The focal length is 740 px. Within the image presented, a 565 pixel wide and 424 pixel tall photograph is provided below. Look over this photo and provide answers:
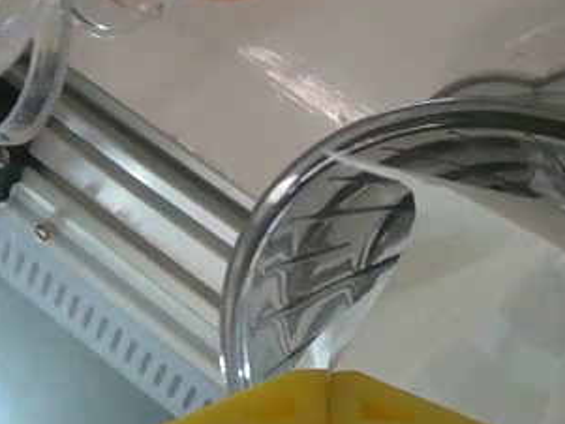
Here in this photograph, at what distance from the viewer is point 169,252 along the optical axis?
1.297 ft

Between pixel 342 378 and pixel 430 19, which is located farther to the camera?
pixel 430 19

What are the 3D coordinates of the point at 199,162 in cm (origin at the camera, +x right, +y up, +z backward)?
(-4.0, 2.5, -36.7)

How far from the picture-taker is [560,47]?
0.893 ft

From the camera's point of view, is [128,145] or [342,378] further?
[128,145]

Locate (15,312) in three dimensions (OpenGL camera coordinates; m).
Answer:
(-0.163, -0.060, -0.467)

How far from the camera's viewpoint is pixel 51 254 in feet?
1.43

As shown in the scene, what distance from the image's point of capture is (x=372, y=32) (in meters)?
0.30

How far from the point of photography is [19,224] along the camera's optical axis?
44.0 cm

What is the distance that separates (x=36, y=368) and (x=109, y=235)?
0.12 meters

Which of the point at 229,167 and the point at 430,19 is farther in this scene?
the point at 229,167

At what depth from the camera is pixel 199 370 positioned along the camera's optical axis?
1.355ft

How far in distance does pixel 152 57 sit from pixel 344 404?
30.2 cm

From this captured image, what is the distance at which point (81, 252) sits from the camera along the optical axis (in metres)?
0.42

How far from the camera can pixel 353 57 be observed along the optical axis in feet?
1.02

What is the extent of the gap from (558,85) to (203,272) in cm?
20.1

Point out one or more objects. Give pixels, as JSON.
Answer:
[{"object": "clear grey dripper", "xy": [288, 256]}]

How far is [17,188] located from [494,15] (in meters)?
0.29
